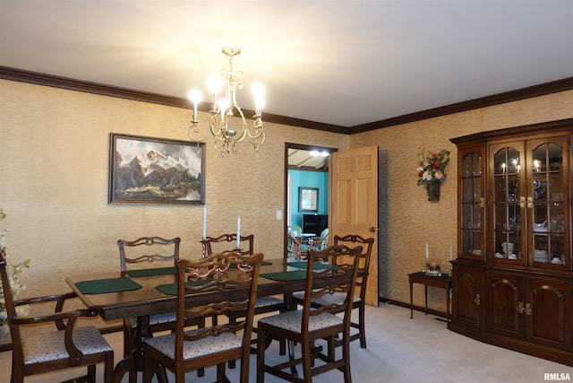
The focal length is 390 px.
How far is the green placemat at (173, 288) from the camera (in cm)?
244.1
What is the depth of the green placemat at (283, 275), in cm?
291.2
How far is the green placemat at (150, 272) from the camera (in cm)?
301.2
